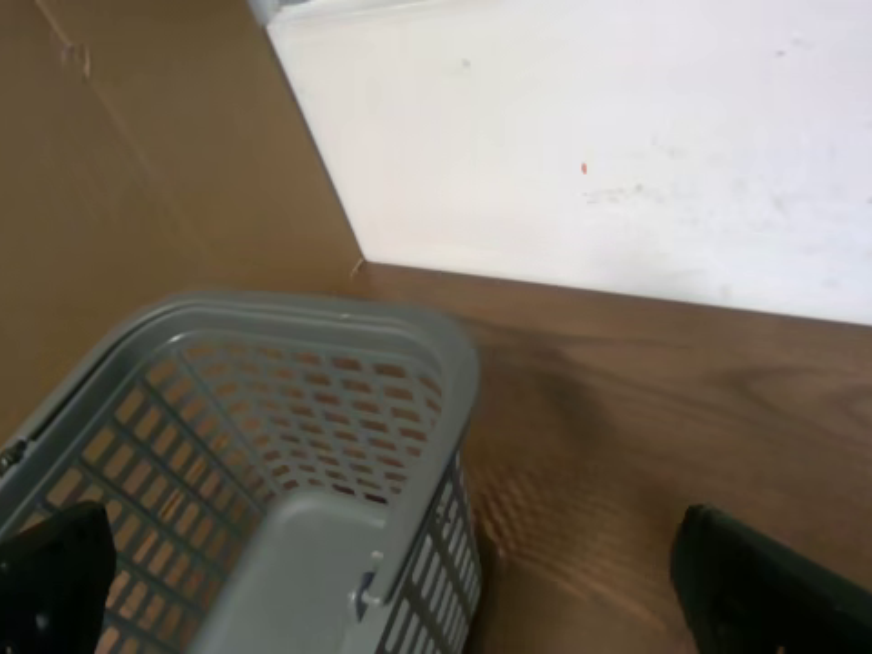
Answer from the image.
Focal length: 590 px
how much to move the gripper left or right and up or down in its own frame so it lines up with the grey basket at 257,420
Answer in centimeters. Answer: Shift 12 cm left and 23 cm down.
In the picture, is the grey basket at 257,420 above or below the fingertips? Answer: The grey basket at 257,420 appears above the fingertips in the picture.
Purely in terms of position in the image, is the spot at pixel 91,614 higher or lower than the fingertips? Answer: The spot at pixel 91,614 is lower in the image.
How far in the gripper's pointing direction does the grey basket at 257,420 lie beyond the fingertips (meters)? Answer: 0.36 m more.
